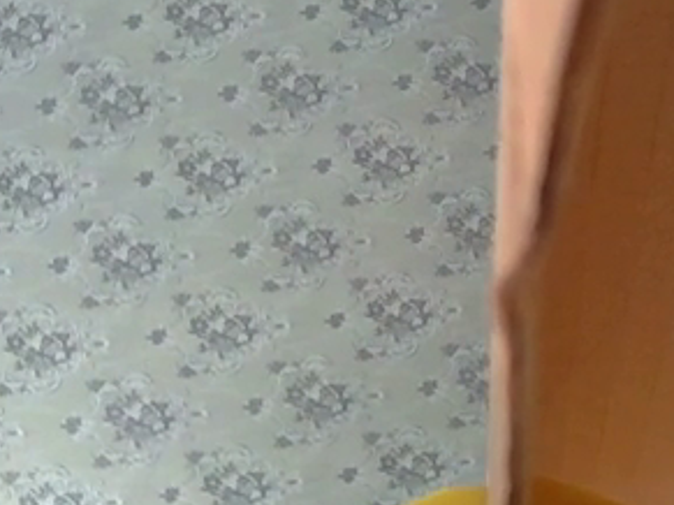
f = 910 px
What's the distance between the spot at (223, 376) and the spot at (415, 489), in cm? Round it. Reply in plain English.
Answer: Straight-line distance, the spot at (223, 376) to the spot at (415, 489): 17 centimetres.
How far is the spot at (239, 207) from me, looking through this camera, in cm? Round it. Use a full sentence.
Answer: Relative to the camera, the spot at (239, 207) sits at a depth of 69 centimetres.
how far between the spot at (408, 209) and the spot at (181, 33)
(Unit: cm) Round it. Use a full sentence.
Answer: A straight line from the spot at (408, 209) to the spot at (181, 33) would be 21 centimetres long.
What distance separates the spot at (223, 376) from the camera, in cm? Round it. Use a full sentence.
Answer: By my estimate, the spot at (223, 376) is 69 centimetres from the camera.
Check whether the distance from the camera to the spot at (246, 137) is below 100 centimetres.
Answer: yes
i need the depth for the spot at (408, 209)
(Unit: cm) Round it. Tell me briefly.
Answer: The camera depth at the spot at (408, 209) is 68 centimetres.
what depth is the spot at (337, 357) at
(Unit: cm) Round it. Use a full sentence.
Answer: From where the picture was taken, the spot at (337, 357) is about 69 centimetres away.
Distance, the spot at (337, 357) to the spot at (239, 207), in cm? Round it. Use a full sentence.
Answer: The distance from the spot at (337, 357) to the spot at (239, 207) is 13 centimetres.
